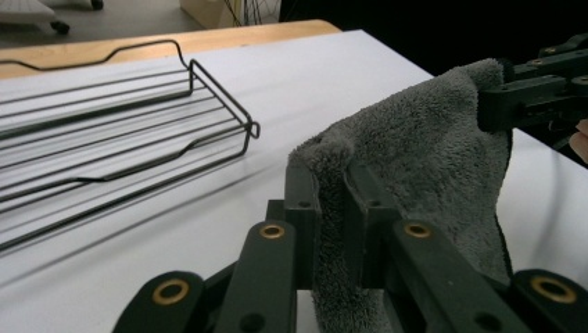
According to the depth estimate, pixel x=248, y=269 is 5.8 cm from the camera.
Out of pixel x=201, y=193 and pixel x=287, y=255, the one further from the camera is pixel x=201, y=193.
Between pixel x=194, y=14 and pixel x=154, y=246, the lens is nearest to pixel x=154, y=246.
